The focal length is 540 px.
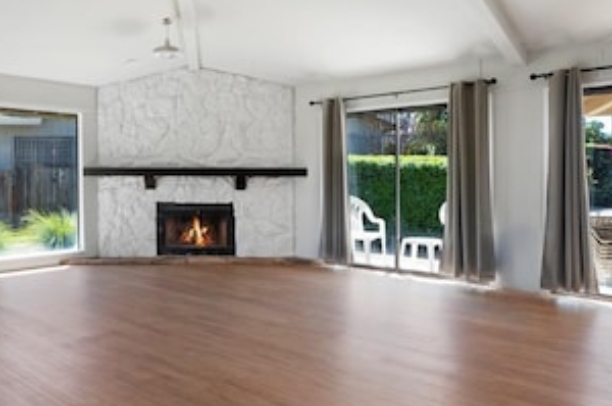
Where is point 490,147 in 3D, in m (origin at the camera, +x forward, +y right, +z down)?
(5.95, 1.84, -0.59)

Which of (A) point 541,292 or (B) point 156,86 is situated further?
(B) point 156,86

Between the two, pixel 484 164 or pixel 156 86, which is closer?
pixel 484 164

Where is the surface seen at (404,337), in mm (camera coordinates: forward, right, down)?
(3980, 648, 938)

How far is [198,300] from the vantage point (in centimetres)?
492

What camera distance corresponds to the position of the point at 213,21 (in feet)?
17.7

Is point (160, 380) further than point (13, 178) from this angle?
No

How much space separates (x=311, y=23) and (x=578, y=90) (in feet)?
8.27

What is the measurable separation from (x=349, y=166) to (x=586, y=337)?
3.60 meters

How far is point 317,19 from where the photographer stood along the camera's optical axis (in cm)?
523

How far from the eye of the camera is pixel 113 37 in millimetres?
5564

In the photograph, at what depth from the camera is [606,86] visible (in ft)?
17.9

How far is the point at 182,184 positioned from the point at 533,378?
5154 mm

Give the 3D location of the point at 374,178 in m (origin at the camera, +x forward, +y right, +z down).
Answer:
(7.03, 0.79, -0.33)

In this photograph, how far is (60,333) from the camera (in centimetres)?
370

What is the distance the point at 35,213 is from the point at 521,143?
18.9 ft

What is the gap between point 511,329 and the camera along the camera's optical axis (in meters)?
4.31

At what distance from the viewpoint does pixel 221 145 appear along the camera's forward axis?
290 inches

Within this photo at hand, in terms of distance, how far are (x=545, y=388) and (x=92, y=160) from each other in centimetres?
600

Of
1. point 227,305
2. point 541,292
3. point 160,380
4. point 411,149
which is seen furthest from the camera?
point 411,149

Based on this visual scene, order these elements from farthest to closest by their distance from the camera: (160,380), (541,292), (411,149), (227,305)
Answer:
(411,149), (541,292), (227,305), (160,380)

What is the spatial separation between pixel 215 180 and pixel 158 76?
1.66 meters

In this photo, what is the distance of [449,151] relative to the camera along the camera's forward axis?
6128 millimetres
